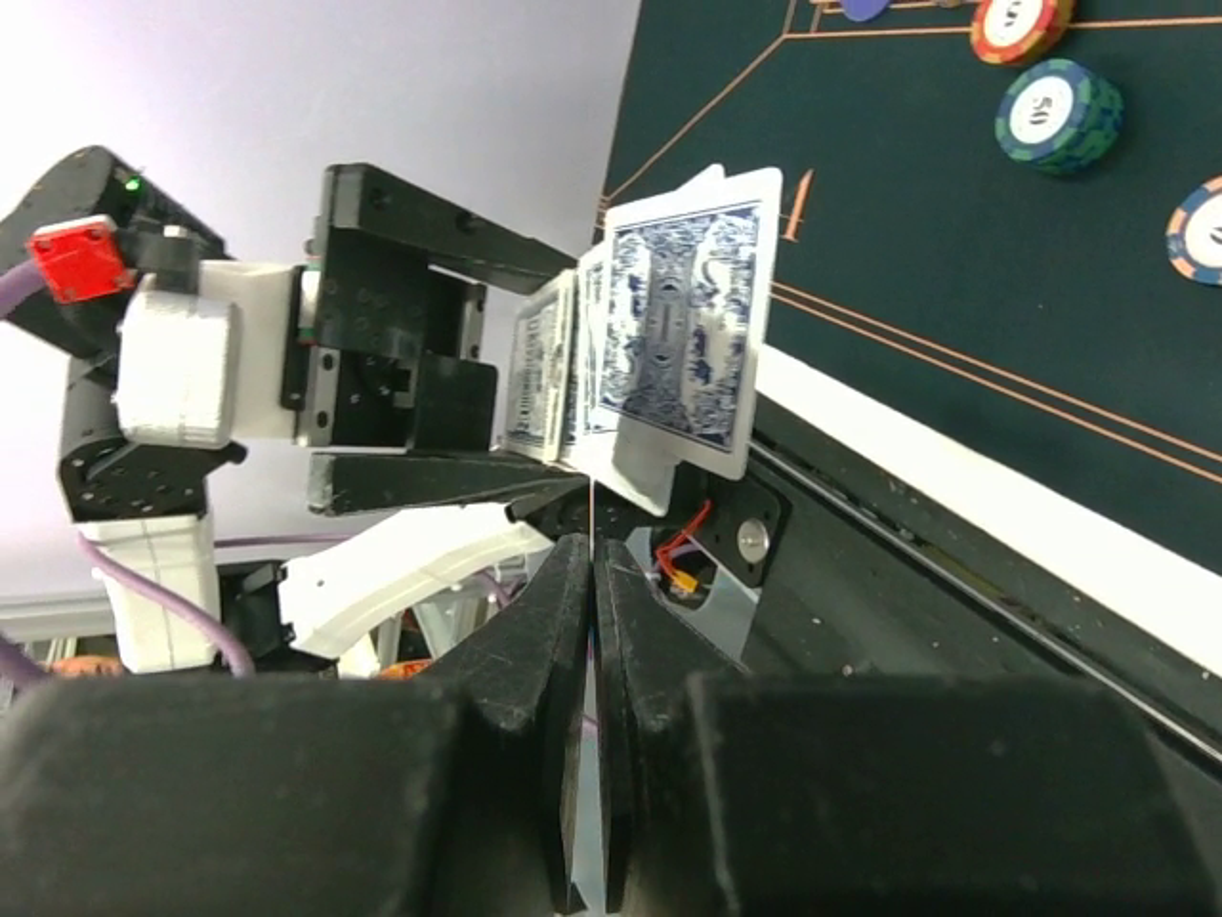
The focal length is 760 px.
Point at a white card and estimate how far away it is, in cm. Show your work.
Position in the image: (694, 249)
Opposite edges: (675, 455), (695, 186)
Size in pixels = sqrt((695 - 675)**2 + (455 - 186)**2) = 270 px
Actual size ~ 6.5 cm
Distance from the camera = focal length * actual size / size in pixels = 760 * 6.5 / 270 = 18.3 cm
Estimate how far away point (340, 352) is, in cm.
26.2
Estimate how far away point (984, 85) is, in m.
0.364
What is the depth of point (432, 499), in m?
0.273
